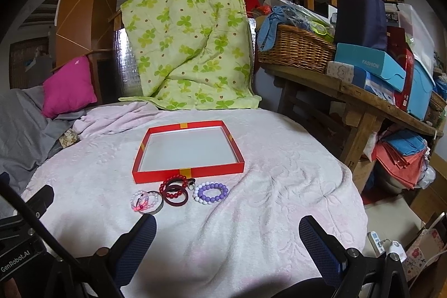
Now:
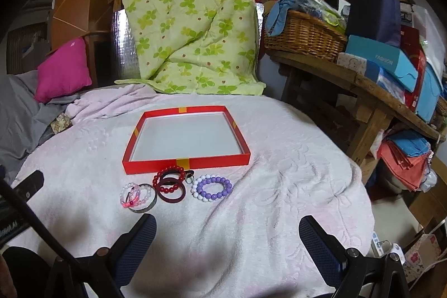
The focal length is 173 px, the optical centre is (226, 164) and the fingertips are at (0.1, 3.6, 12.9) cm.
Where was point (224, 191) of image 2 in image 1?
[221, 194]
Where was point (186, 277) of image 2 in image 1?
[189, 268]
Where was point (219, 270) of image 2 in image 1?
[219, 262]
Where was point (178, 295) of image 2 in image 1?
[181, 285]
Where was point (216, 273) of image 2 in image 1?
[216, 264]
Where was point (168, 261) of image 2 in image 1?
[174, 255]
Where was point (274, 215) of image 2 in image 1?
[266, 214]
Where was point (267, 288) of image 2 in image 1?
[262, 279]
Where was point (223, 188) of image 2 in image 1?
[220, 192]
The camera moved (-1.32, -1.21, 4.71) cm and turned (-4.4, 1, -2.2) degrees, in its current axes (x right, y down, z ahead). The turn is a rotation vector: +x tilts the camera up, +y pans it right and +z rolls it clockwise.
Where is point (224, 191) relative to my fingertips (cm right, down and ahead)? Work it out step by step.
Match in image 1: (221, 194)
Lens distortion: too large to triangulate
Depth by eye ≈ 28.9 cm
Right of the camera = (x - centre x) * depth / focal length = (224 - 226) * 28.9 / 173 = -0.3 cm
Down from the camera = (y - centre y) * depth / focal length = (191 - 164) * 28.9 / 173 = 4.5 cm
From the fingertips = (right, down, depth) - fingertips = (-0.3, 4.5, 28.9) - (0.1, 3.6, 12.9) = (-0.4, 0.9, 16.0) cm
Between the fingers? no
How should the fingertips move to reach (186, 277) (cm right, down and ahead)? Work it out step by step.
Match in image 1: (189, 268)
Lens distortion: too large to triangulate
Depth by eye ≈ 19.3 cm
Right of the camera ≈ -5.4 cm
Down from the camera ≈ 15.2 cm
From the fingertips = (right, down, depth) - fingertips = (-5.4, 15.2, 19.3) - (0.1, 3.6, 12.9) = (-5.5, 11.6, 6.4) cm
Between the fingers? no
